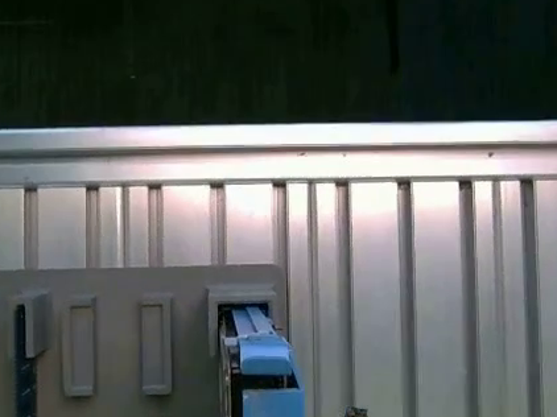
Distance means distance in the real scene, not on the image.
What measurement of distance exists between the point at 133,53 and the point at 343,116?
1.579ft

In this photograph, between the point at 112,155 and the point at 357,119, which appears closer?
the point at 112,155

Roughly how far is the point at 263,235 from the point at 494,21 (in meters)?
1.12

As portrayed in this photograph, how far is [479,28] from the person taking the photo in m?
1.24

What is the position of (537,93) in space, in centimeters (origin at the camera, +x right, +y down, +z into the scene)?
(58.0, -25.9, 124.6)

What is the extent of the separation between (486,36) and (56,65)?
0.96 metres

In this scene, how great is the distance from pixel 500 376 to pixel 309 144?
19.1 cm

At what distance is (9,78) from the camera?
3.598ft

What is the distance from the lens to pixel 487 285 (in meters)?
0.35

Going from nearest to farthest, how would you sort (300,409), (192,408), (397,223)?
(300,409)
(192,408)
(397,223)

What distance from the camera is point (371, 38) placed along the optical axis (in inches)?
47.08

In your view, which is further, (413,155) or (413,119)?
(413,119)

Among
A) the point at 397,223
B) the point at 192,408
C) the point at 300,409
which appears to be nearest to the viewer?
the point at 300,409

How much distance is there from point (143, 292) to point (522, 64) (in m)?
1.19

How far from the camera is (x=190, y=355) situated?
31.2 centimetres

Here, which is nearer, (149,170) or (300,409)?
(300,409)

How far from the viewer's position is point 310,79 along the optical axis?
3.845 ft

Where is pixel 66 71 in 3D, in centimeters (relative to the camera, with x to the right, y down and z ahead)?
(-46.4, -30.1, 111.1)

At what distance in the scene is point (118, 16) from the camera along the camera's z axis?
113.1cm

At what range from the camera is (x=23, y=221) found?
31.5 cm

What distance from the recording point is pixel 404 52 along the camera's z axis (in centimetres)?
120.7

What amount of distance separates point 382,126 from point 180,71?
0.88 m

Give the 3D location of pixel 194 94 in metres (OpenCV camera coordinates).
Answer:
(-0.184, -0.249, 1.139)
